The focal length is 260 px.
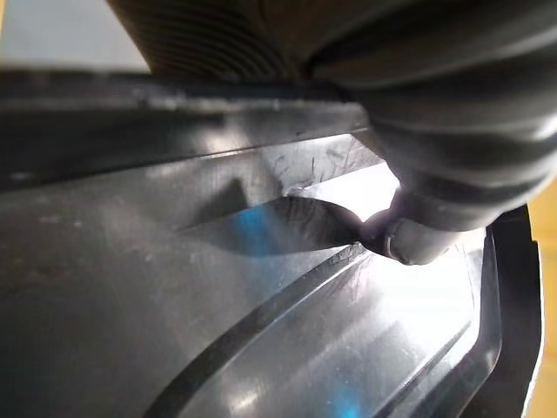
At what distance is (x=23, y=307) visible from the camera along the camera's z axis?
54mm

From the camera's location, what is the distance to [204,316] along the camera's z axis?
0.258ft

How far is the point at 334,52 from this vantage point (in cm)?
5.1

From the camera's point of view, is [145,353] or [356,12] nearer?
[356,12]

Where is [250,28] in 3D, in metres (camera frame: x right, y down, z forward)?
(-0.009, -0.045, 0.063)

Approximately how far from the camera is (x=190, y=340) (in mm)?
78

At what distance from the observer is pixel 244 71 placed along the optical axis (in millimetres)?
76

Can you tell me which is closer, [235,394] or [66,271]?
[66,271]

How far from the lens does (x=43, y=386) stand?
59mm

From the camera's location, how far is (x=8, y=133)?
0.116 ft

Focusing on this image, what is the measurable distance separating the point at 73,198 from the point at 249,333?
6.2cm

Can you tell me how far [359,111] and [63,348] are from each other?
8.8cm

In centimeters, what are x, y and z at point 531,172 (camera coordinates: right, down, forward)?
(4.9, -0.9, 5.3)

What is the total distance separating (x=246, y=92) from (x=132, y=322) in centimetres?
6.2

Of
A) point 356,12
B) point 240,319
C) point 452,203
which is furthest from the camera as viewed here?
point 240,319

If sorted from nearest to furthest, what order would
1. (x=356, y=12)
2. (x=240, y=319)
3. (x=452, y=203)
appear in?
(x=356, y=12) → (x=452, y=203) → (x=240, y=319)

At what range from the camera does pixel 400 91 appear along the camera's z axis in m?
0.049

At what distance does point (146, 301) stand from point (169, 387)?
3.0 centimetres

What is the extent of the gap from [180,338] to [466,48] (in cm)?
9.0

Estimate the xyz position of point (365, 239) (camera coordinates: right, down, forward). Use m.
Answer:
(0.029, 0.008, 0.096)

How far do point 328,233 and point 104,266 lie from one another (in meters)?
0.067

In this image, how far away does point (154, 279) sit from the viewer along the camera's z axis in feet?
0.223

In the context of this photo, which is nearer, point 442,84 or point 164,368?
point 442,84
